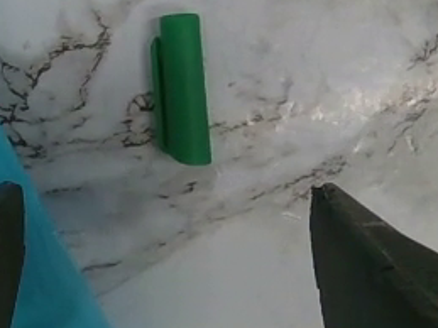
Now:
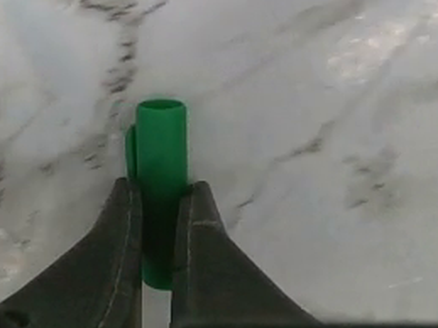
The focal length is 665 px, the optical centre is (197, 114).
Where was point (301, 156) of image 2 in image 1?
out of view
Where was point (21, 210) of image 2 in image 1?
[429, 127]
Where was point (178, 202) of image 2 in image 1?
on the gripper
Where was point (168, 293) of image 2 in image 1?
on the gripper
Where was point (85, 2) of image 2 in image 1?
out of view
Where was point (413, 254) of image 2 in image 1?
out of view
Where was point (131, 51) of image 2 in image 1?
out of view
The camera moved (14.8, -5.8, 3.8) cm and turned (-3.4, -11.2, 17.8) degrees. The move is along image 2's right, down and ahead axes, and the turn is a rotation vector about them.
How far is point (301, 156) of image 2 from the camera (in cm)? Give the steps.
Match in image 1: out of view, so can't triangulate
Depth by eye ≈ 15.3 cm
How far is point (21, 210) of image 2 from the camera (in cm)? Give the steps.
Match in image 1: (429, 127)
Lens distortion: small
Corrected for the turn = (429, 127) rotated by (3.4, 11.2, -17.8) degrees = (572, -13)
Shift in x = 572 - 21 = 551 px
Pixels from centre = 572 - 197 = 375 px
Depth = (focal length · move right - pixels from centre · move ahead) / shift = (665 · 14.8 - 375 · 3.8) / 551 = (9842 - 1425) / 551 = 8417 / 551 = 15.3 cm
